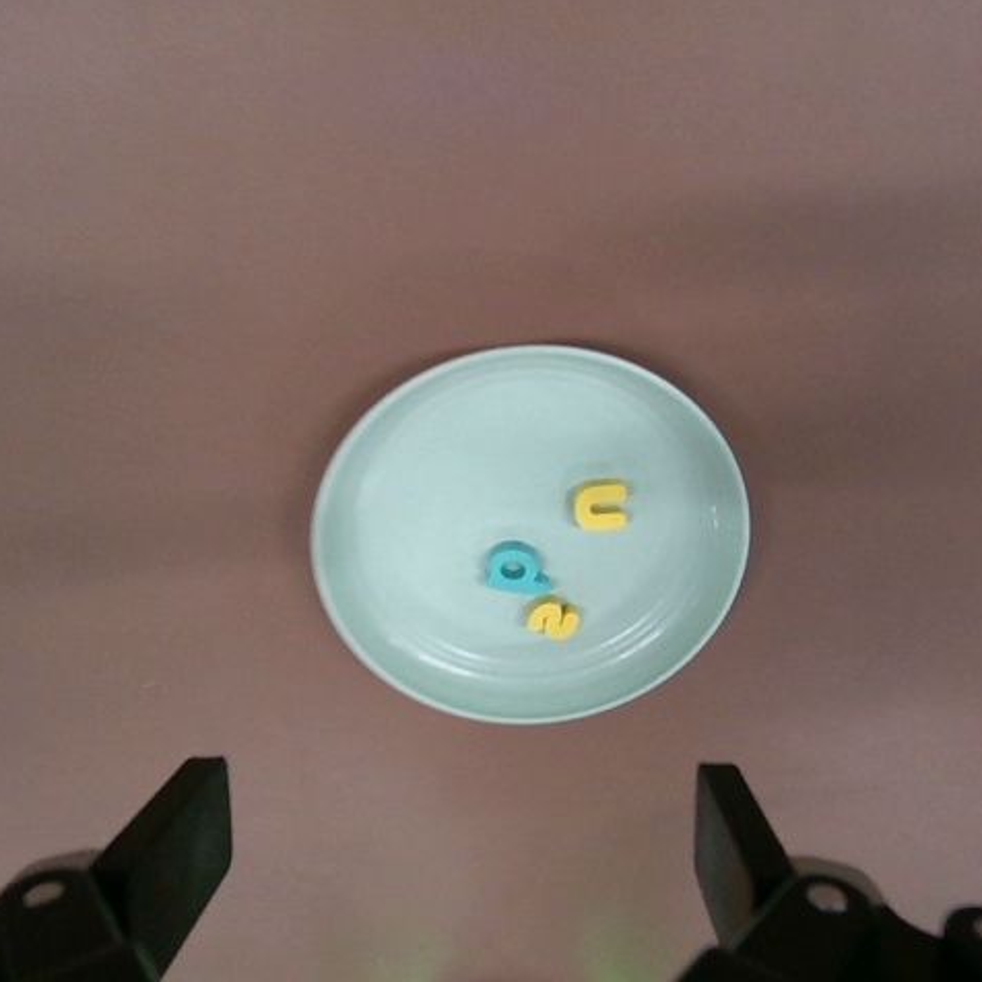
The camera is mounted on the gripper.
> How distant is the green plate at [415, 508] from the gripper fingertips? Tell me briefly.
22.0cm in a straight line.
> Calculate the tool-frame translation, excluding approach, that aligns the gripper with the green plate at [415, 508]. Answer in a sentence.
It's 3.7cm left and 2.6cm up.
